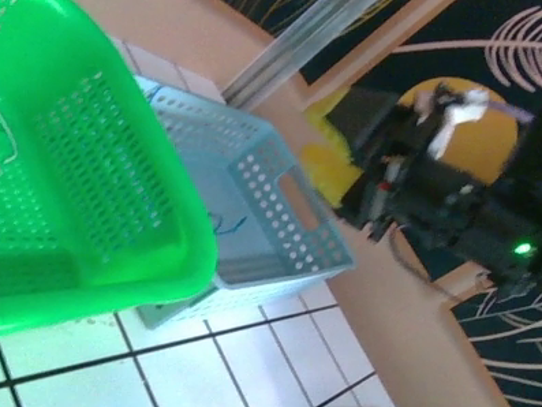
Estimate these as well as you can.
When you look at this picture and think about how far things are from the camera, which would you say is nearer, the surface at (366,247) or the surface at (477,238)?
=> the surface at (477,238)
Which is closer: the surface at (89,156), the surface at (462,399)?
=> the surface at (89,156)
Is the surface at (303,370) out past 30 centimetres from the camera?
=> yes
